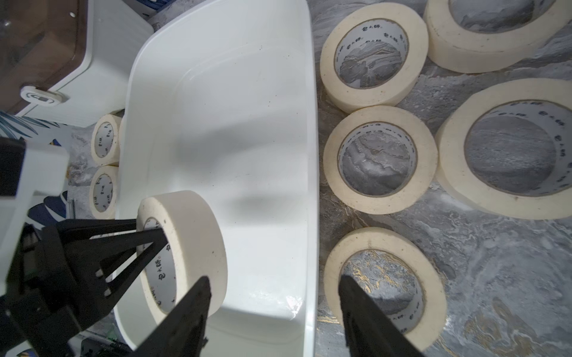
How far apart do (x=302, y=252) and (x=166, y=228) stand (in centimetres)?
17.7

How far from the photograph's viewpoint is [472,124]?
19.2 cm

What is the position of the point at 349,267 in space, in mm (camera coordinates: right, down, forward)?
(94, 112, 257)

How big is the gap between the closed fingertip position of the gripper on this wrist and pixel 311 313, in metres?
0.11

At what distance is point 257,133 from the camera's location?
32.9 centimetres

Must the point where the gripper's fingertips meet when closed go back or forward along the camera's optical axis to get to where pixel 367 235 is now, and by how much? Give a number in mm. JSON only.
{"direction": "forward", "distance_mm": 125}

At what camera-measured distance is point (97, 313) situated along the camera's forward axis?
16.4 cm

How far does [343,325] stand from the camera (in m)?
0.09

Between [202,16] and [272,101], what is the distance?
6.20 inches

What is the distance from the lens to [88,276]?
16.2 centimetres

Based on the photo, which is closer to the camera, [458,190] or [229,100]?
[458,190]

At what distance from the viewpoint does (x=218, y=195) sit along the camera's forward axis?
0.35 m

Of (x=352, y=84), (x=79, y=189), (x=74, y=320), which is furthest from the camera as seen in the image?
(x=79, y=189)

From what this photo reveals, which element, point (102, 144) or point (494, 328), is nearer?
point (494, 328)

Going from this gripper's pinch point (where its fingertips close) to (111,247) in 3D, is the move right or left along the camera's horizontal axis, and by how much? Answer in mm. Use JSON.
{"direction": "left", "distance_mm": 147}

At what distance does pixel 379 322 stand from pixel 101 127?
2.078 ft

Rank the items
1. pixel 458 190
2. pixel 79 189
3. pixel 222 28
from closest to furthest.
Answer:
pixel 458 190, pixel 222 28, pixel 79 189

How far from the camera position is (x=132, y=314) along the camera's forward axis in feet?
1.02

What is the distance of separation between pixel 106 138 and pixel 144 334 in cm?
40.6

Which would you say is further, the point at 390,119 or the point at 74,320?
the point at 390,119

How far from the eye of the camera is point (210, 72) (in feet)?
1.27

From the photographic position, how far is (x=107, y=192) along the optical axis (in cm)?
46.0

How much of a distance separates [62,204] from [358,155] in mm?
784

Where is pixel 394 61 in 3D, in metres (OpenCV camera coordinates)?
(0.153, -0.136, 0.258)

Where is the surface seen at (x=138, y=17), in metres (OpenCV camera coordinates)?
(-0.309, -0.329, 0.449)

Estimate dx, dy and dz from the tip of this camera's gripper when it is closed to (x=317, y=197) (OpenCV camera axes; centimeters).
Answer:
(3.8, -3.0, 9.7)

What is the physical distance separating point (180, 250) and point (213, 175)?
206mm
